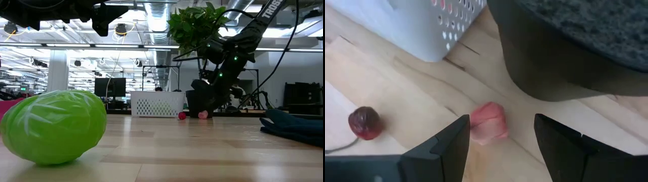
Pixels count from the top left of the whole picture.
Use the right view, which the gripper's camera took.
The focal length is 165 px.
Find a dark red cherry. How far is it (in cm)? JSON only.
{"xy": [365, 123], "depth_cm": 11.5}
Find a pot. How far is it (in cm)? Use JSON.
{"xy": [567, 56], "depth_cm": 5.4}
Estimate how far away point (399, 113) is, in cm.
13.7
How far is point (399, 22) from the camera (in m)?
0.101
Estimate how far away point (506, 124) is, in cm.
13.4
